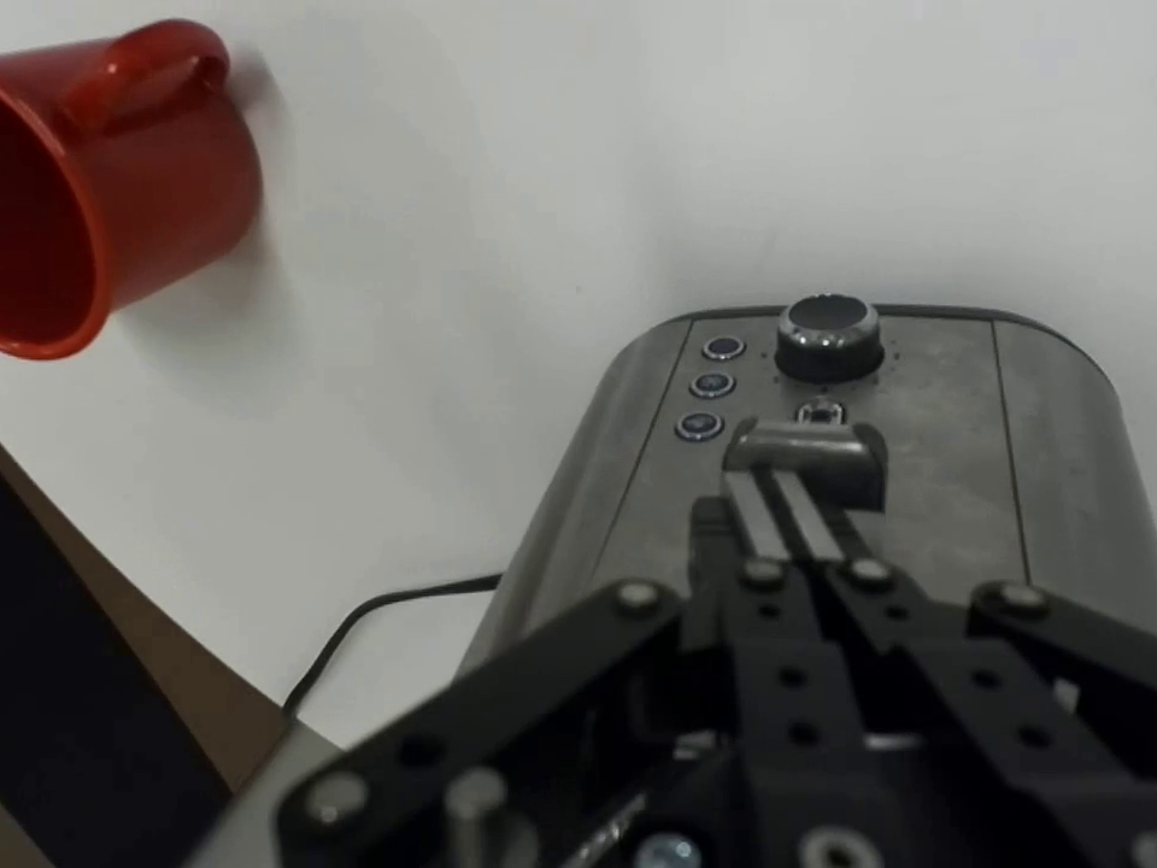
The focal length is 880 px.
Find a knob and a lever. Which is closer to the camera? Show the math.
Knob: pixel (828, 344), depth ≈ 22.4 cm
Lever: pixel (832, 444), depth ≈ 18.3 cm
Depths: 18.3 < 22.4
Answer: lever
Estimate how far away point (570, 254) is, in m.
0.301
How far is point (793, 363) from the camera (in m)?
0.232
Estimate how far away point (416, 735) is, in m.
0.094
